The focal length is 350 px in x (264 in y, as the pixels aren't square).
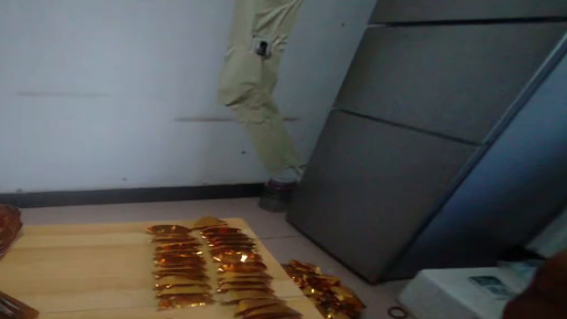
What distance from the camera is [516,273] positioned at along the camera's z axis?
1484mm

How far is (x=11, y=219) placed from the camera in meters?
0.527

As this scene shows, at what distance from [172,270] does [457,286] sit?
40.83 inches

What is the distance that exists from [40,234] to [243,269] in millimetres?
408

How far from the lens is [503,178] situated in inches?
53.69

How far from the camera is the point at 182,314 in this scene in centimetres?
45.8

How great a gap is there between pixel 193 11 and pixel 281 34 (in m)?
0.397

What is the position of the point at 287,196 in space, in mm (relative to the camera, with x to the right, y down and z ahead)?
(27, 248, 1919)

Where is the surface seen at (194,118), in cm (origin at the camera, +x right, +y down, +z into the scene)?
(-39.7, -26.0, 166.5)

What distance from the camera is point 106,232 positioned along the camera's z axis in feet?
2.051

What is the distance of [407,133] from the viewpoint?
136.0 cm

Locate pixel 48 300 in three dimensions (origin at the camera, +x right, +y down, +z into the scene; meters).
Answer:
(-0.333, 0.275, 0.410)

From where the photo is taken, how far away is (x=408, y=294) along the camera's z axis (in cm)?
127.4

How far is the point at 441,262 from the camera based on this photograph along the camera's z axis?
5.209ft

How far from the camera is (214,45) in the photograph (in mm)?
1557
